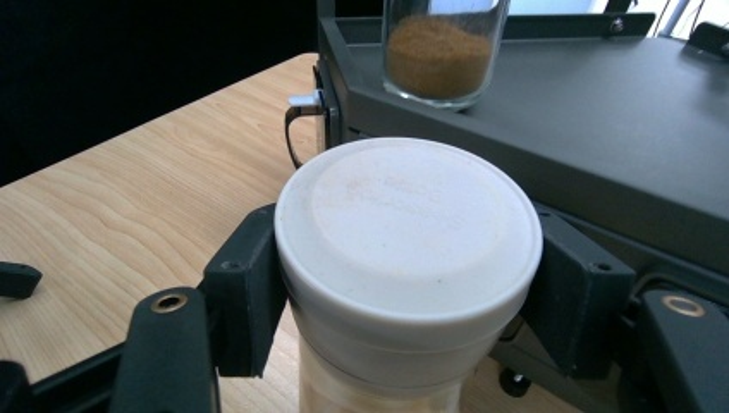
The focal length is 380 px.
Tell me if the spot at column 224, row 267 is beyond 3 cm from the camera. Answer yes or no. Yes
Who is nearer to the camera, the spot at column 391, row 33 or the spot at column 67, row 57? Between the spot at column 391, row 33 and the spot at column 67, row 57, the one that comes first in depth is the spot at column 391, row 33.
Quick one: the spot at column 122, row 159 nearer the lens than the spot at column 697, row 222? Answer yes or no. No
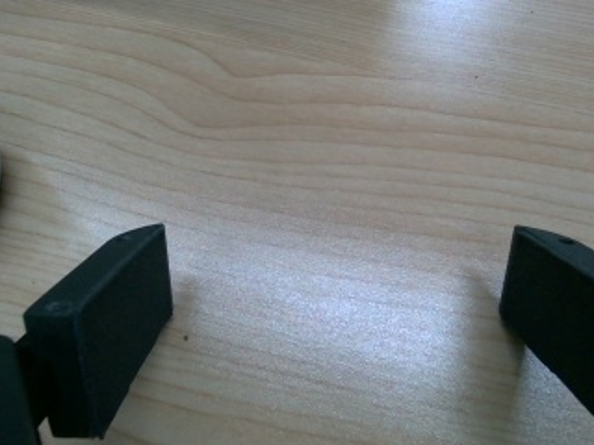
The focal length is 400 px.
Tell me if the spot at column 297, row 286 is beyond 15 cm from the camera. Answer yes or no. No
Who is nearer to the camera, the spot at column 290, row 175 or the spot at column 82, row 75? Between the spot at column 290, row 175 and the spot at column 82, row 75, the one that comes first in depth is the spot at column 290, row 175.
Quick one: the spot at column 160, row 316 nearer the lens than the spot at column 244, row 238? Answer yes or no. Yes
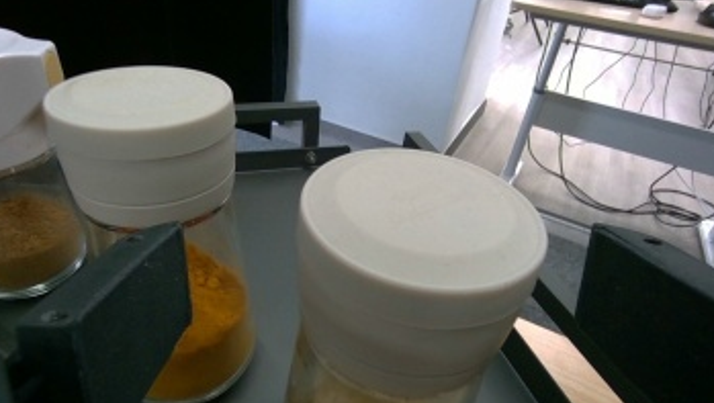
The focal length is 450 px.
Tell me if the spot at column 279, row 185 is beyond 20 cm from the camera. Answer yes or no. Yes
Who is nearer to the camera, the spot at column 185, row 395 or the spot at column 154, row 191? Between the spot at column 185, row 395 and the spot at column 154, row 191, the one that comes first in depth is the spot at column 154, row 191.
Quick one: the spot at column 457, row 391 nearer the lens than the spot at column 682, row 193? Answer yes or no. Yes
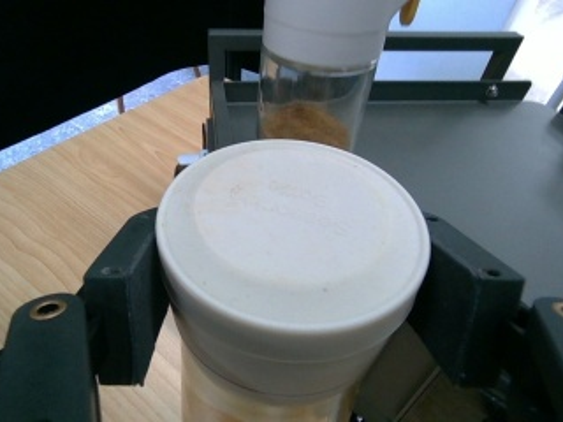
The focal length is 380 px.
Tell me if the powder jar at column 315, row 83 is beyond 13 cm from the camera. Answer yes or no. Yes
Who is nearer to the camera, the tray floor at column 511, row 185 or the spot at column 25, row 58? Between the tray floor at column 511, row 185 and the spot at column 25, row 58, the one that comes first in depth is the tray floor at column 511, row 185.
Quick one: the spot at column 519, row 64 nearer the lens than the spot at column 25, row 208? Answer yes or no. No
